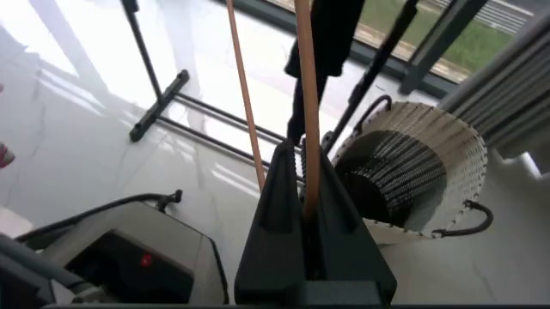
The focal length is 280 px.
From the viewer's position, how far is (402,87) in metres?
1.534

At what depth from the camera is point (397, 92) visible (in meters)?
1.525
